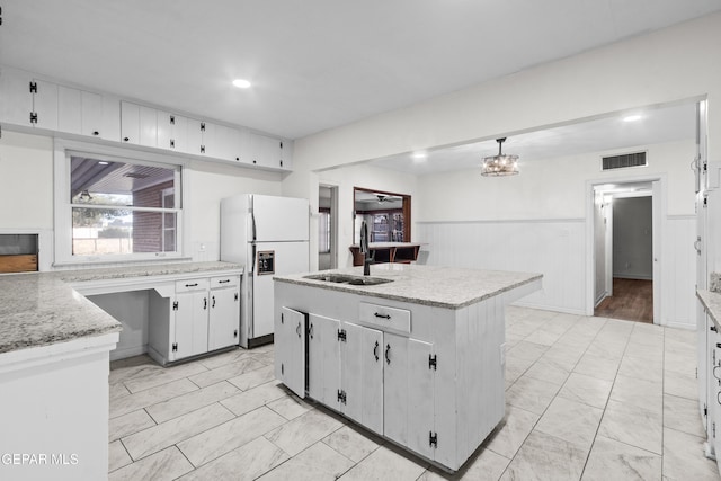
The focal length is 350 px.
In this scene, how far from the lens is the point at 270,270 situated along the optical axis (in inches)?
159

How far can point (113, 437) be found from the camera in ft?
7.17

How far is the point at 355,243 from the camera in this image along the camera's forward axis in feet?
19.2

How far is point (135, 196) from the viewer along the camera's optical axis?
377 cm

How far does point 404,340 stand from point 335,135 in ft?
9.70

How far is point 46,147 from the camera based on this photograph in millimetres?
3137

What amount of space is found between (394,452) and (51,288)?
7.43 feet

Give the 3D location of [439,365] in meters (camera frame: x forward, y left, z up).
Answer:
(1.82, -0.42, -0.66)

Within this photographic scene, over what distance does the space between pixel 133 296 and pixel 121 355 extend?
23.6 inches

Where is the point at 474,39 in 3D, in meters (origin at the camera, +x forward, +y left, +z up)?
(2.34, -0.77, 1.35)

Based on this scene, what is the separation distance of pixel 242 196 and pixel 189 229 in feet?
2.56

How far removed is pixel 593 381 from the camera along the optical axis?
3012 millimetres

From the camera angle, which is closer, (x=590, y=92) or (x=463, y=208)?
(x=590, y=92)

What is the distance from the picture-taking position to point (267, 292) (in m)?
3.99

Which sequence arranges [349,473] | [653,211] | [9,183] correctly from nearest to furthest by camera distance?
[349,473], [9,183], [653,211]

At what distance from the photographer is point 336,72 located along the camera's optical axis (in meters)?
2.82

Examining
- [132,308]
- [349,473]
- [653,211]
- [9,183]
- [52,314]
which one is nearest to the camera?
[52,314]

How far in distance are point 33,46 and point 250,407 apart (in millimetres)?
2964

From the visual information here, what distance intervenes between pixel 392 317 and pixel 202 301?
2413 mm

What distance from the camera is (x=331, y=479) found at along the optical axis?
1.81 m

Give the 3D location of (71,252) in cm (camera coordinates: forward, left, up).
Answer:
(329, 275, -12)

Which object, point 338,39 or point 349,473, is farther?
point 338,39
